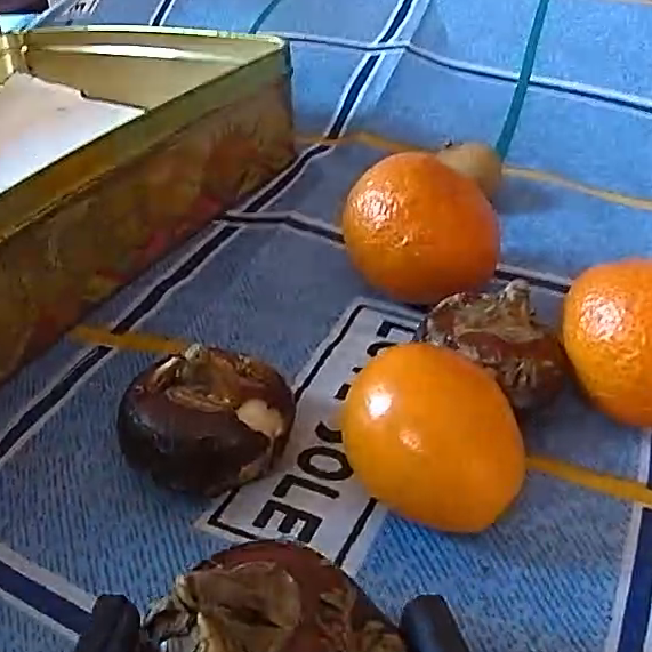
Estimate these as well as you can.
Check whether the width of the orange at (431, 432) is under 1.9 centimetres. no
Between the fruit at (418, 225) and the orange at (431, 432), which is further from where the shot was taken? Answer in a sentence. The fruit is further away.
